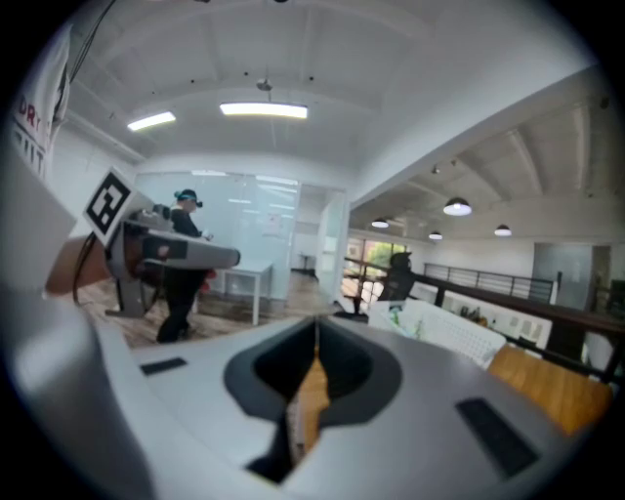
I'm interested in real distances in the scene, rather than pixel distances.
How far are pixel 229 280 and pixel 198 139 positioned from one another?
3.255 m

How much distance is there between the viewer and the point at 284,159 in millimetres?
2680

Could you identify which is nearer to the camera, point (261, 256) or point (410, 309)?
point (410, 309)

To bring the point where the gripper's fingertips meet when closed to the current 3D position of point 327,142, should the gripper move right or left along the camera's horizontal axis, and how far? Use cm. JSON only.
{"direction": "right", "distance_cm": 23.6}

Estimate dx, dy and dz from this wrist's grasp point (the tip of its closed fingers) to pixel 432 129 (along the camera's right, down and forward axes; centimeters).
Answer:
(109.5, -116.1, 84.0)

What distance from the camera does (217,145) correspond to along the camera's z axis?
243.8 centimetres

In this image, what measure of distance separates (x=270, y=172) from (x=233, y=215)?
1.108 metres

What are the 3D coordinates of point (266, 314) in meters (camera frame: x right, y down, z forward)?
(-0.792, 1.068, 2.092)

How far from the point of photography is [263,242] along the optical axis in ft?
8.807

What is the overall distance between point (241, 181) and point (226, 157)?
685 mm

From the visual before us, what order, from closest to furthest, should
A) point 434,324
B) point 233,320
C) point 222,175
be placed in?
point 434,324 → point 233,320 → point 222,175

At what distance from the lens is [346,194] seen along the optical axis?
2876 millimetres

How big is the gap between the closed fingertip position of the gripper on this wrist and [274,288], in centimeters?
286.2

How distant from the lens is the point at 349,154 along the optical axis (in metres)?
2.887

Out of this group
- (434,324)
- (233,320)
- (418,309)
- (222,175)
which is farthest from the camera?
(222,175)

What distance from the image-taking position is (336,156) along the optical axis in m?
2.846

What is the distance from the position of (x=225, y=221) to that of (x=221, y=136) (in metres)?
1.956

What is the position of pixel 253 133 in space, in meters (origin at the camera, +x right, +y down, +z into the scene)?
(-1.358, -2.414, 2.532)

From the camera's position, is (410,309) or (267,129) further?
(267,129)

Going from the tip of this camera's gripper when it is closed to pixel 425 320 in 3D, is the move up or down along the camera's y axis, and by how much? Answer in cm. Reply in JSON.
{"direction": "down", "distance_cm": 22.6}

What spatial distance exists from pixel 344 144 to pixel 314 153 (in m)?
0.741

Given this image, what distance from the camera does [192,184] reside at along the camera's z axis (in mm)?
2401

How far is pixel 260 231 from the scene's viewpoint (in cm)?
267.0

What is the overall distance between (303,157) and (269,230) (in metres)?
1.651

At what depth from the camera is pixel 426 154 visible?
106.4cm

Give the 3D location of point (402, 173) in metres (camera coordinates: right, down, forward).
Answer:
(1.012, -0.863, 1.486)
